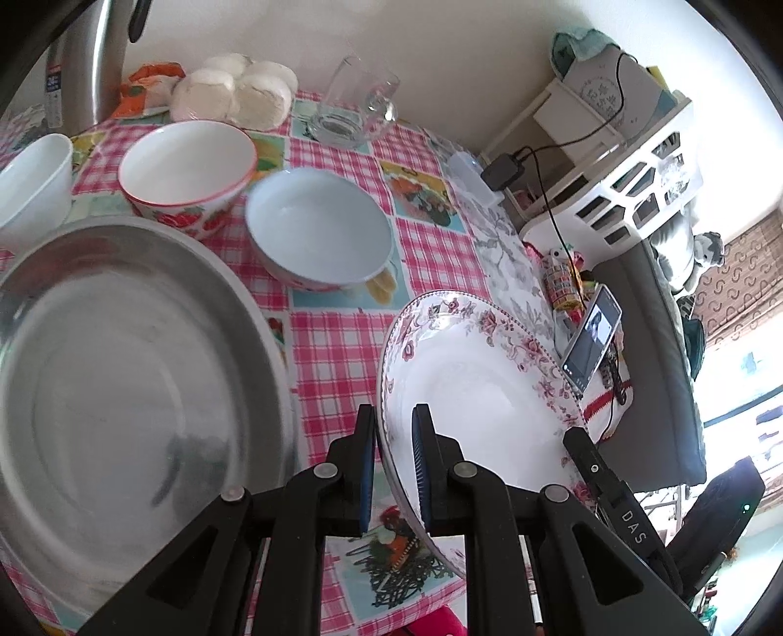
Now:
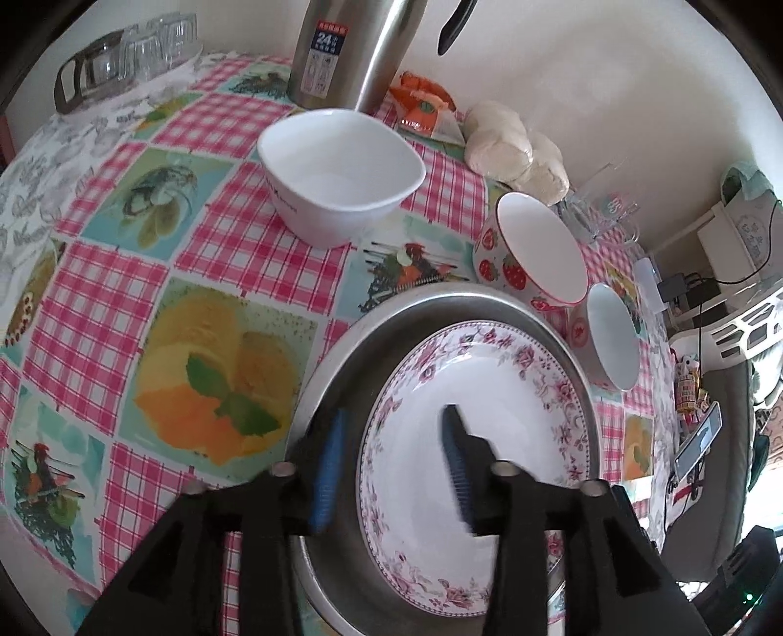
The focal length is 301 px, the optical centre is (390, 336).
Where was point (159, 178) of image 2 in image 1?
out of view
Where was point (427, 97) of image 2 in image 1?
[147, 80]
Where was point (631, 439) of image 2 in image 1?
hidden
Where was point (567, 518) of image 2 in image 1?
on the gripper
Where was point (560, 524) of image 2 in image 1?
on the gripper
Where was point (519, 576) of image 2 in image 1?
on the gripper
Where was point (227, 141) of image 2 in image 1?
out of view
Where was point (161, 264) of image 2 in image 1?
out of view
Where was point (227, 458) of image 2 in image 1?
out of view
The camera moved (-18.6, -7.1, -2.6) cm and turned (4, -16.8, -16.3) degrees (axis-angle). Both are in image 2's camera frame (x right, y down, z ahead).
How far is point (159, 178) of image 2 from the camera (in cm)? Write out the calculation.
In image 1: out of view, so can't triangulate
Estimated depth ~ 17.6 cm
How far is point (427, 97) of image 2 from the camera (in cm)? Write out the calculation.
In image 1: (147, 80)
Lens distortion: too large to triangulate
Estimated depth ~ 27.2 cm
